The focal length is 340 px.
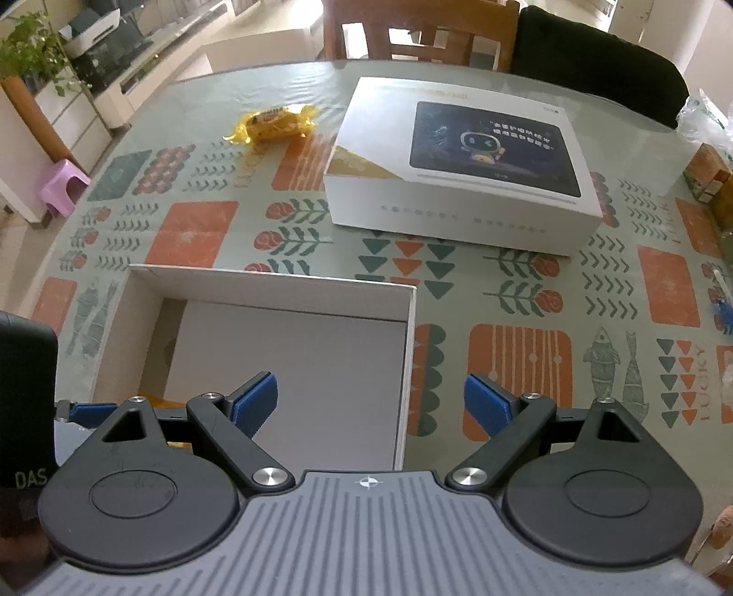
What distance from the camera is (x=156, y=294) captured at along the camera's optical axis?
11.29 inches

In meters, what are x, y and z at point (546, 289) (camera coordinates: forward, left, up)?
(0.297, -0.168, 0.005)

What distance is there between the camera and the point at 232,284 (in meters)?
0.26

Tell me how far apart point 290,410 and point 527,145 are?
32.2cm

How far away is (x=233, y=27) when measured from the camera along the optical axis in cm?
160.5

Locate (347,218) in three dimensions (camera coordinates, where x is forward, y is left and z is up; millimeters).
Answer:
(319, 23, 72)

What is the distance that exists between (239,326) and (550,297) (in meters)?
0.29

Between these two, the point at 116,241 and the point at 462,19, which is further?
the point at 462,19

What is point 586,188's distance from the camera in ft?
0.85

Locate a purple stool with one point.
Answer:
(62, 185)

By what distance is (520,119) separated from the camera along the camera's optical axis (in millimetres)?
304

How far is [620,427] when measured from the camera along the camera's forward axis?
0.07 metres

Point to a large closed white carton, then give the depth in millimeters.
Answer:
[463,174], 267 millimeters

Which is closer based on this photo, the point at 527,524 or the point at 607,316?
the point at 527,524

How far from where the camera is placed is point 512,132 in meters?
0.29

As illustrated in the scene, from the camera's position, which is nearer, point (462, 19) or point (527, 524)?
point (527, 524)

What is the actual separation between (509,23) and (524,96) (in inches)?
8.35

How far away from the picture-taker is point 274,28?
59.62 inches

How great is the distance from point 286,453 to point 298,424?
26 mm
